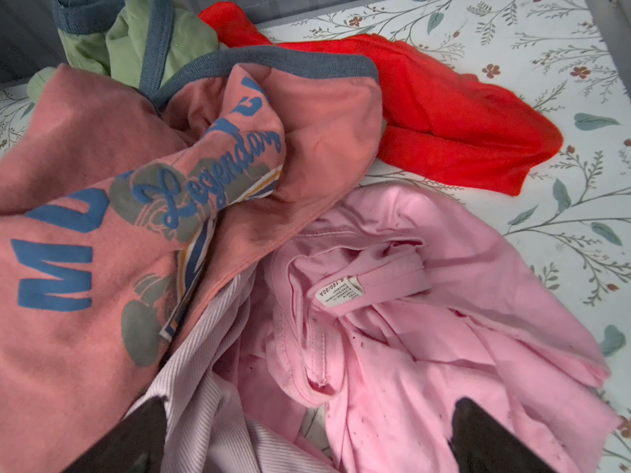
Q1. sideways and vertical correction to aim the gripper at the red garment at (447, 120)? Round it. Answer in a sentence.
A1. Go 12 centimetres to the right and 7 centimetres up.

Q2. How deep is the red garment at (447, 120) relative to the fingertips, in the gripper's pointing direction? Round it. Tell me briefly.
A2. 20 centimetres.

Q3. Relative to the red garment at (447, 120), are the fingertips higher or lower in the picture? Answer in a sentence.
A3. The fingertips are lower in the picture.

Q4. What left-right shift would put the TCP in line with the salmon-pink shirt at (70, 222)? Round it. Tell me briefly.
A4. Something like 9 centimetres to the left.

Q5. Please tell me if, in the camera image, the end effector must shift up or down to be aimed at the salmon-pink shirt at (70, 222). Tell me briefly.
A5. Direction: up.

